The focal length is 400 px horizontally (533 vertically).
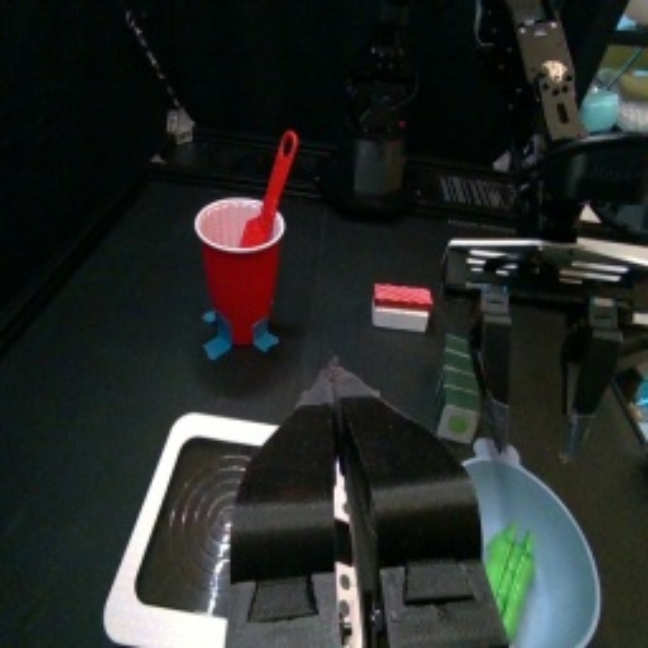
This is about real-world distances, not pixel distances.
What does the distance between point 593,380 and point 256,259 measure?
31.2cm

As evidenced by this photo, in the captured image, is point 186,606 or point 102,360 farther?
point 102,360

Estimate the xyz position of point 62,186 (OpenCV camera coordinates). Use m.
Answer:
(-0.432, -0.174, 0.645)

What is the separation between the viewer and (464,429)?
41.7 cm

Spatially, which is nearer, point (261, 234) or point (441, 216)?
point (261, 234)

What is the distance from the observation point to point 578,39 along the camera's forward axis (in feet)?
2.656

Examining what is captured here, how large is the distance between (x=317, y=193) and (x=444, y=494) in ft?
2.360

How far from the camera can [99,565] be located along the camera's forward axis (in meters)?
0.322

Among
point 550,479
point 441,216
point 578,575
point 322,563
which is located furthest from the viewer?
point 441,216

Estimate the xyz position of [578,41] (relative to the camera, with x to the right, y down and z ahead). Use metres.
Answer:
(0.522, -0.442, 0.810)

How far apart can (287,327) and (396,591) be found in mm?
462

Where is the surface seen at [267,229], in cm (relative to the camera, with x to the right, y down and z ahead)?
(-6.7, -8.5, 46.0)

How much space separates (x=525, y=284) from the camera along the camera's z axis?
0.272 meters

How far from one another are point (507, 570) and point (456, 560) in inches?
11.58

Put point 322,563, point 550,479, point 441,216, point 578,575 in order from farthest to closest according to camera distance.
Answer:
1. point 441,216
2. point 550,479
3. point 578,575
4. point 322,563

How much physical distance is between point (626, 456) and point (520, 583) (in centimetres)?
23.3

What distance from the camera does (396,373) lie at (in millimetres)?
483

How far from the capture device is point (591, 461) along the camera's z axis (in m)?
0.430

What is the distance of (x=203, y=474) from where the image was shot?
0.368 meters

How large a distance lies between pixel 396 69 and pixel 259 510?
0.682 m

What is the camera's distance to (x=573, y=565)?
30.0cm

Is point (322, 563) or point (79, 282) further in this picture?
point (79, 282)

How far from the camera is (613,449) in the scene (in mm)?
442
